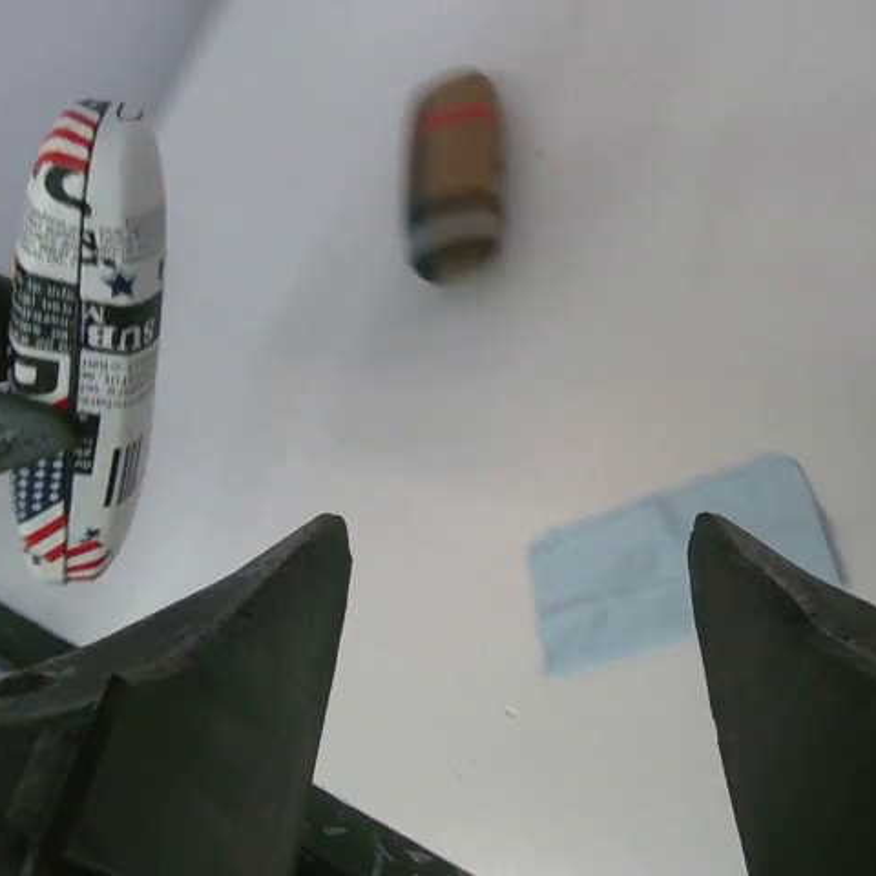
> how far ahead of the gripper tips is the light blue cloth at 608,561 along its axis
10.4 cm ahead.
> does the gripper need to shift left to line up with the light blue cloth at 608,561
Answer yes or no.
no
